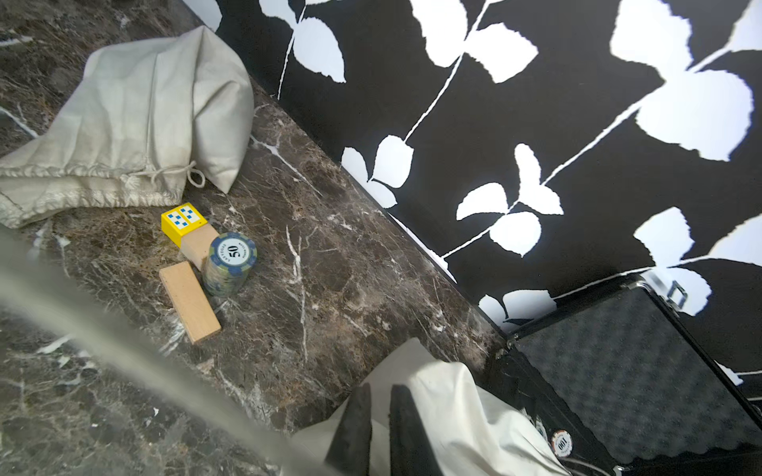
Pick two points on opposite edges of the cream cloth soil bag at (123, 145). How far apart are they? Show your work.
True size ≈ 16.1 cm
Edge pixels: (103, 48), (136, 205)
Size in pixels = √((136 - 103)² + (205 - 48)²) = 160 px
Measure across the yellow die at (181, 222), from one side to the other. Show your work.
True size ≈ 2.8 cm
Edge pixels: (170, 209), (189, 231)
Size in pixels = √((189 - 170)² + (231 - 209)²) = 29 px
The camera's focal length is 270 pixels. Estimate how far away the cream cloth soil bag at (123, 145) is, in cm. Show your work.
Distance from the camera = focal length · true size / size in pixels = 270 · 16.1 / 160 = 27.2 cm
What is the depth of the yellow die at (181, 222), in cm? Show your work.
Distance from the camera = focal length · true size / size in pixels = 270 · 2.8 / 29 = 26.1 cm
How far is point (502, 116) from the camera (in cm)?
37.4
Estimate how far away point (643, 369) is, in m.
0.399
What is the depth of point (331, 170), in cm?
47.5
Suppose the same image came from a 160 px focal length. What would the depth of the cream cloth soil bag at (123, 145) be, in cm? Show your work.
Distance from the camera = focal length · true size / size in pixels = 160 · 16.1 / 160 = 16.1 cm
